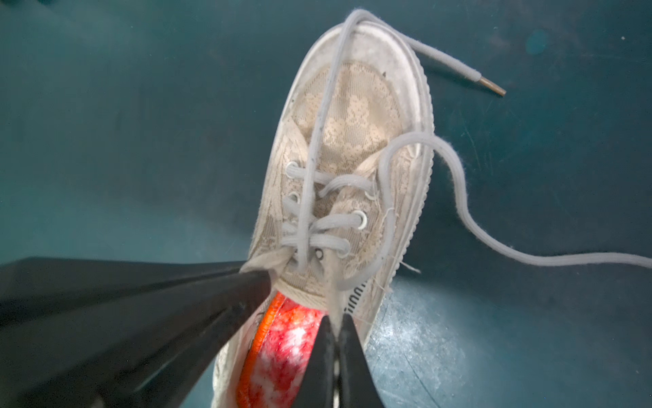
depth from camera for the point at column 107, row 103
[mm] around 245 mm
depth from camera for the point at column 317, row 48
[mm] around 143 mm
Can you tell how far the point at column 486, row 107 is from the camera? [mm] around 153 mm
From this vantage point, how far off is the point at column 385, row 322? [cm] around 16.4 cm
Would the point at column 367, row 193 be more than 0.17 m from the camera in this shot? no
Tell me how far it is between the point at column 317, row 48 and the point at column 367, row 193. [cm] around 9.2 cm
